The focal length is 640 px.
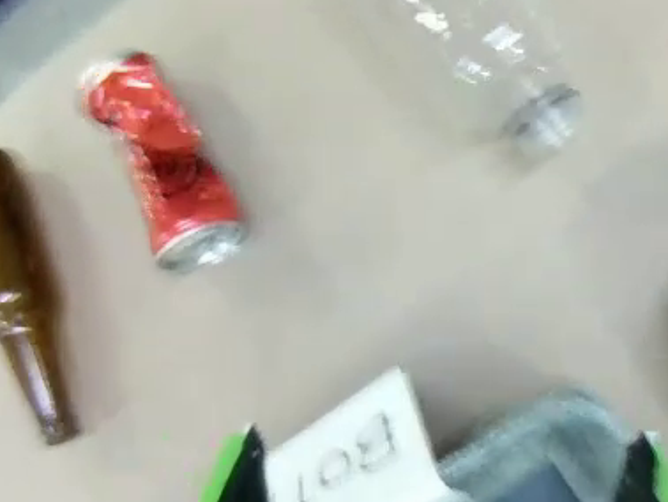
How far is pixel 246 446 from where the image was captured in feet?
0.441

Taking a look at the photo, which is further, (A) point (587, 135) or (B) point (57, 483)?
(B) point (57, 483)

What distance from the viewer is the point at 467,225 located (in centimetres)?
34.2

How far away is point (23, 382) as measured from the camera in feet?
1.148

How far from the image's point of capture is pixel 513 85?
344 mm

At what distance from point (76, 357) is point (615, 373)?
12.81 inches

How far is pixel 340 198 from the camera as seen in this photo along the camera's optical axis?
1.181 feet

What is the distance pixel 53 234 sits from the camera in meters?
0.404

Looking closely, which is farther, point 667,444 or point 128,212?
point 128,212

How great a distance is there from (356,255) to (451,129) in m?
0.088

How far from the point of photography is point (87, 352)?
1.269 feet

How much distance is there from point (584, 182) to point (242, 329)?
0.208 metres

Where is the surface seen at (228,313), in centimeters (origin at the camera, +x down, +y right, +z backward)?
(3.6, -6.1, -36.7)

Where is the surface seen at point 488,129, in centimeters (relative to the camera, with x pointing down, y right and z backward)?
(-6.8, 8.5, -34.5)

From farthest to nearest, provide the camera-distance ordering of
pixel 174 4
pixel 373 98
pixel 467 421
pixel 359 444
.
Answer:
pixel 174 4 > pixel 373 98 > pixel 467 421 > pixel 359 444

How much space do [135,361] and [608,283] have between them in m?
0.280

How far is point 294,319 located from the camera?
1.173ft

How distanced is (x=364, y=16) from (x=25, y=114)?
252mm

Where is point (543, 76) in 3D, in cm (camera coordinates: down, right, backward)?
(-10.0, 11.6, -34.0)

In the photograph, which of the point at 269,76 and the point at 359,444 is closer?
the point at 359,444

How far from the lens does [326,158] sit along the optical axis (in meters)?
0.365

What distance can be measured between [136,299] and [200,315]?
4.5 cm

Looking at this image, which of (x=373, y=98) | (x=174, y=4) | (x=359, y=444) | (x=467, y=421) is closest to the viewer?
(x=359, y=444)
